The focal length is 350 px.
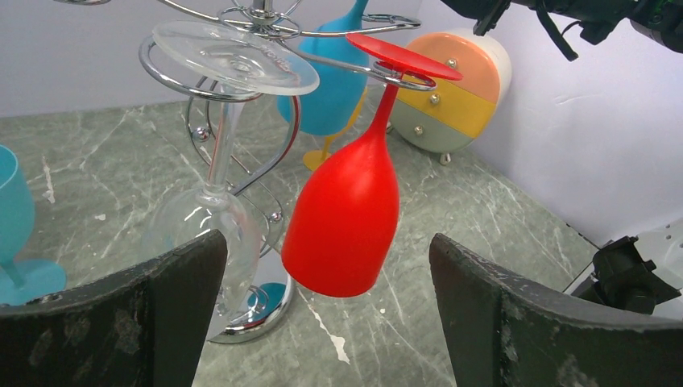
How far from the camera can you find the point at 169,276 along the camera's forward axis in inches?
3.93

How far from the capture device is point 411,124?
769 millimetres

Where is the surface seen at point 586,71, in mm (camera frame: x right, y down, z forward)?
(500, -252, 698)

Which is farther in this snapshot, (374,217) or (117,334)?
(374,217)

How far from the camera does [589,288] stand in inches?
20.42

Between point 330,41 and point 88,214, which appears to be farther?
point 88,214

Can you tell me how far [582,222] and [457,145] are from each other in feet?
1.101

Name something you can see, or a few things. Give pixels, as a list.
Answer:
- red glass [347, 210]

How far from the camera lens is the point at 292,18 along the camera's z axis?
2.449 ft

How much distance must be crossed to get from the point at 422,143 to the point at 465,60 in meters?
0.193

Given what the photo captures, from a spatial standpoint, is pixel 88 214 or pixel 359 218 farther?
pixel 88 214

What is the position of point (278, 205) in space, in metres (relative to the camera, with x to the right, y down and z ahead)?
(-0.101, 0.016, 0.563)

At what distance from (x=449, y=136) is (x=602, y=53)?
325 millimetres

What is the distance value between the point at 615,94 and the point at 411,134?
1.304ft

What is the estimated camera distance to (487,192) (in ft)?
2.473

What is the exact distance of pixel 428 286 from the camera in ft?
1.700

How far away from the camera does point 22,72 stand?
53.8cm

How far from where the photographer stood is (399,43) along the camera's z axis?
99.0cm
